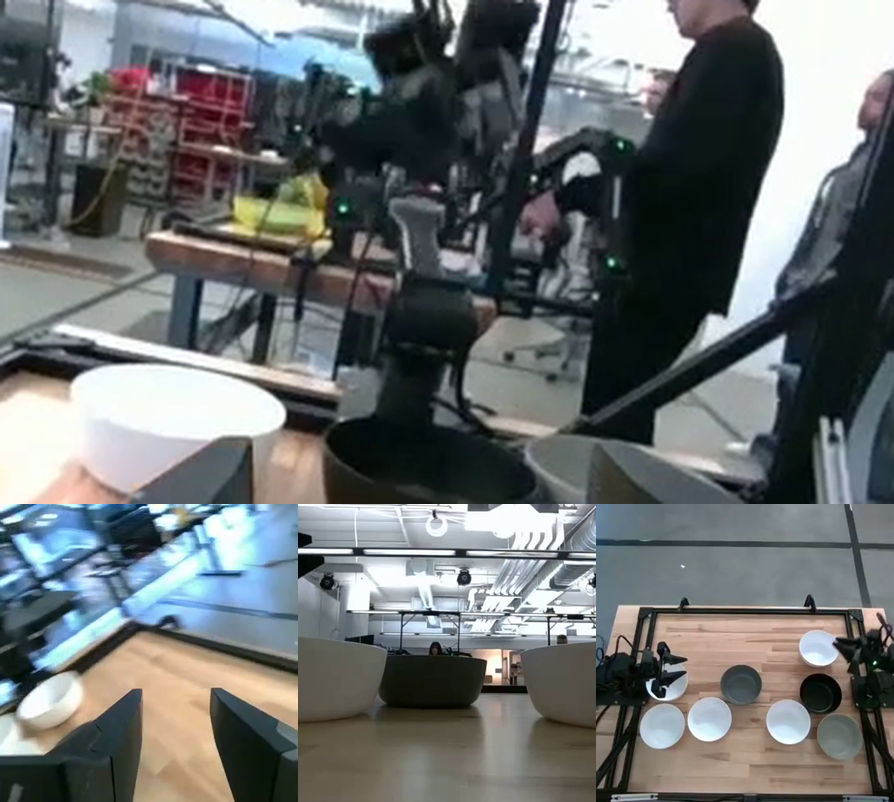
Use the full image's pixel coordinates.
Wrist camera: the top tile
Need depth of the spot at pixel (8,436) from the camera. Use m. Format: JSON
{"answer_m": 0.590}
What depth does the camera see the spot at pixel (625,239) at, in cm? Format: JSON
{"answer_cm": 174.3}
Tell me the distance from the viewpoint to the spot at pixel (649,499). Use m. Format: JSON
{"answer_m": 0.089}
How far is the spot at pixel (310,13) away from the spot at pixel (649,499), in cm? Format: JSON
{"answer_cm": 517.3}
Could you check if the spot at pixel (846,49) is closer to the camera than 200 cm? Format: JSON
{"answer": false}
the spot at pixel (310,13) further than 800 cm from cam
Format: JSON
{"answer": false}
